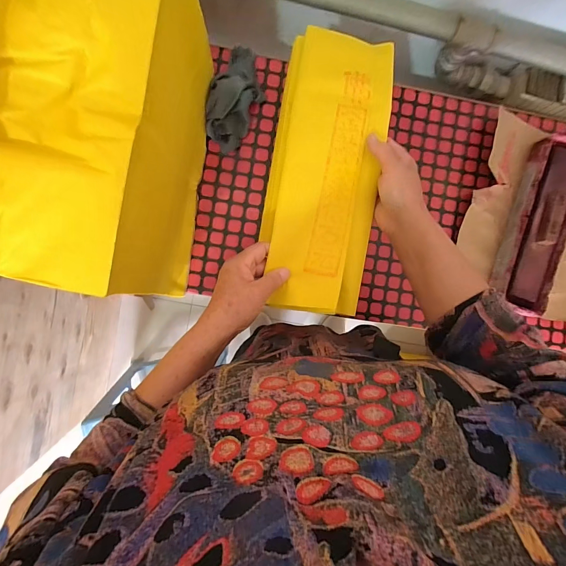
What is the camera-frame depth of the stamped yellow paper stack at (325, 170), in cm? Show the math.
Edges: (347, 34), (300, 310)
Physical size across the view ≈ 35.0 cm
Size in pixels = √((347 − 300)² + (310 − 34)²) = 280 px
Focal length ≈ 310 px
Distance from the camera = focal length × physical size ÷ size in pixels = 310 × 35.0 ÷ 280 = 38.8 cm
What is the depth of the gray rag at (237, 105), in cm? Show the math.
Edges: (254, 54), (213, 141)
Physical size across the view ≈ 15.4 cm
Size in pixels = √((254 − 213)² + (141 − 54)²) = 96 px
Distance from the camera = focal length × physical size ÷ size in pixels = 310 × 15.4 ÷ 96 = 49.7 cm
